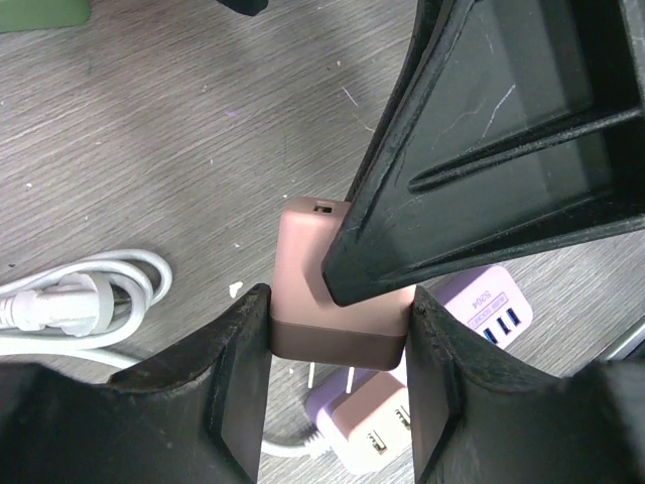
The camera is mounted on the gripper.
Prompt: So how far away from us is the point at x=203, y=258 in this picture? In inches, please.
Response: About 10.8 in

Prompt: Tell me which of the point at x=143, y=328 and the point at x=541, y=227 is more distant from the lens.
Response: The point at x=143, y=328

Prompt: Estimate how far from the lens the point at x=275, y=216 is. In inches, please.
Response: About 11.2 in

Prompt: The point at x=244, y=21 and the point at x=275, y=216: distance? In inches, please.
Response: About 5.2 in

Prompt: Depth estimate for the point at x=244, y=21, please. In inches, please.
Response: About 11.5 in

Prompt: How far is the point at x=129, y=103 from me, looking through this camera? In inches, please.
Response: About 10.7 in

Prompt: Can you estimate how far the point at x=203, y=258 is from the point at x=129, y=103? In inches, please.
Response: About 4.2 in

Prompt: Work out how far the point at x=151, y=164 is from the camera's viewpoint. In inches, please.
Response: About 10.7 in

